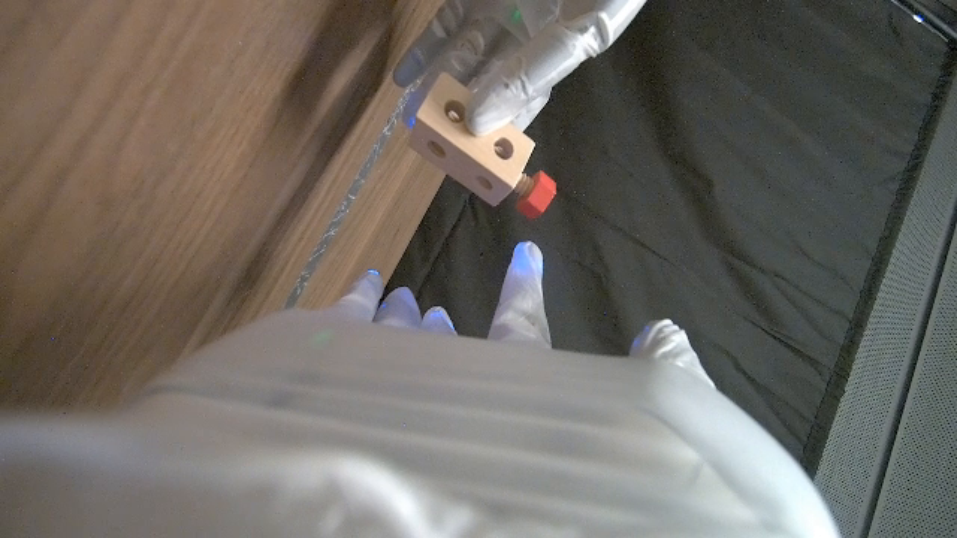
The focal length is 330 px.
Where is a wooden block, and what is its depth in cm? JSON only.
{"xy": [483, 162], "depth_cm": 17.2}
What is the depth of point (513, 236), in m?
0.60
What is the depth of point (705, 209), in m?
0.65
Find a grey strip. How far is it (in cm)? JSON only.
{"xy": [320, 248], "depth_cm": 30.4}
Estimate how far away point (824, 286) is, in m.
0.66
